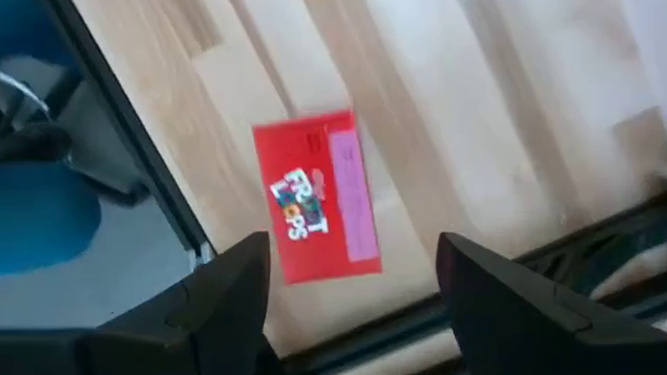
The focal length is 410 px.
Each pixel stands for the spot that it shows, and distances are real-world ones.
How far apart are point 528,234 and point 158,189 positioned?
0.909 feet

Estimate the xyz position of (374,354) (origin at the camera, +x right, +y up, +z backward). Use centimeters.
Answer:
(3.0, -12.5, -30.6)

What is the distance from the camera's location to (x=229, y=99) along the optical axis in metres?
0.283

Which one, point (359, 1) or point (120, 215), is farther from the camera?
point (120, 215)

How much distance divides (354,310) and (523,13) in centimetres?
24.3

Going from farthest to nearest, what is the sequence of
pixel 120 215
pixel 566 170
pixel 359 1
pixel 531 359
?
pixel 120 215 → pixel 566 170 → pixel 359 1 → pixel 531 359

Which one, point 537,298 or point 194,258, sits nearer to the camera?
point 537,298

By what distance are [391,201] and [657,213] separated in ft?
0.573

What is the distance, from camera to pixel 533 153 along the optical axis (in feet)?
0.942

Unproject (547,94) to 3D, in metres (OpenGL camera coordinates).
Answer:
(0.146, 0.064, -0.278)

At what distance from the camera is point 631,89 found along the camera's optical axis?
0.276 meters

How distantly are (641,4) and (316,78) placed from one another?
0.216m

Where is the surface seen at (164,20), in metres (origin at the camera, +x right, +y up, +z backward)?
(-0.118, 0.116, -0.272)

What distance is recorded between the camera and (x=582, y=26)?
10.57 inches

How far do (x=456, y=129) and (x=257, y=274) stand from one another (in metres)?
0.229

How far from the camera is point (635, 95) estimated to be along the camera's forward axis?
27.7cm

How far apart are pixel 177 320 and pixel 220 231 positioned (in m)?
0.254

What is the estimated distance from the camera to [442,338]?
1.002ft

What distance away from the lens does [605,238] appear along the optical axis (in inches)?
10.79

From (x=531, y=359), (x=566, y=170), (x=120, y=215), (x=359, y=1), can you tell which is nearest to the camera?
(x=531, y=359)

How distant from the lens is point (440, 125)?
0.933ft

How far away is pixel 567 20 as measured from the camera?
26.8 cm
